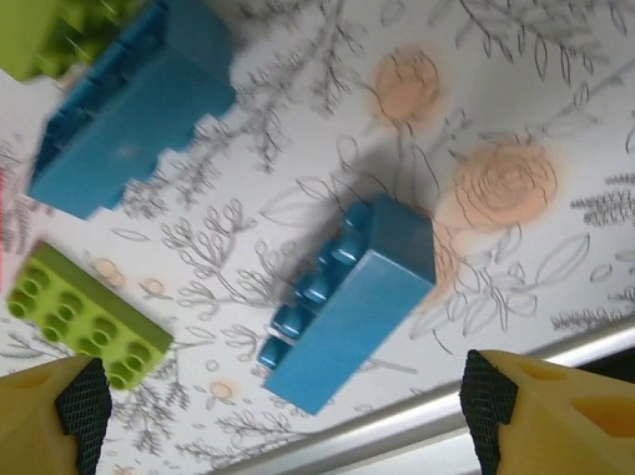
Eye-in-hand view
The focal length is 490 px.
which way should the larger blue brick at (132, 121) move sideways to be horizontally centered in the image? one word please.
Right
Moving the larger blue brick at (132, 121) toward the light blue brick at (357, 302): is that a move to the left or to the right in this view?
Right
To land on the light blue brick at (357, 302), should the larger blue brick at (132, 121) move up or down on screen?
Down
